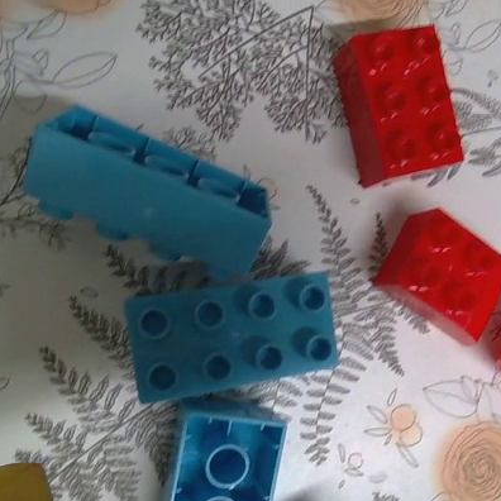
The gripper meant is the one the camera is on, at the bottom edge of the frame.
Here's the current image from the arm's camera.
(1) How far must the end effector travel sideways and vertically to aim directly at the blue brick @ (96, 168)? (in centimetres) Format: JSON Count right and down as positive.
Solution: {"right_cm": -5.0, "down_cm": -4.8}
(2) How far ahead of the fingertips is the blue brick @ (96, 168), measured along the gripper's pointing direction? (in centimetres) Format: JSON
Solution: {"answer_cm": 5.8}
